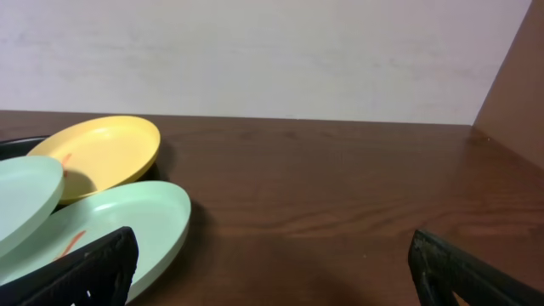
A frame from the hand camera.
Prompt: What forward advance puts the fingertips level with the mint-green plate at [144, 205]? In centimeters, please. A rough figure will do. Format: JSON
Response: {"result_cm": 20}

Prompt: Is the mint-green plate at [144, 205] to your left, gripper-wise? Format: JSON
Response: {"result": true}

